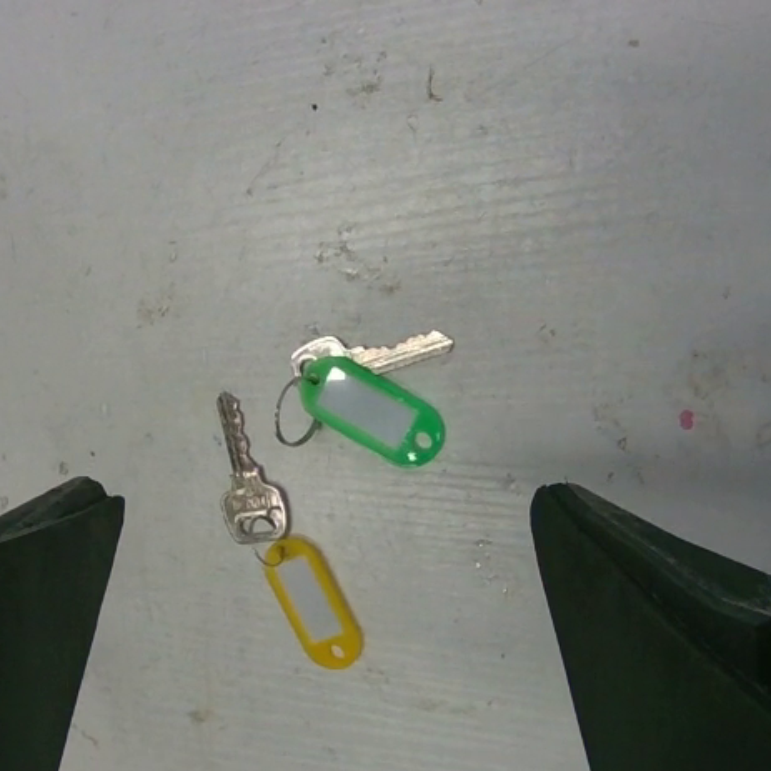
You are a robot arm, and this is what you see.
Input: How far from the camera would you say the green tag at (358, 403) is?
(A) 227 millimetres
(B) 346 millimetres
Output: A
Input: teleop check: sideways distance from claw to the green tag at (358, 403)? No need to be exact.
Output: right 10 millimetres
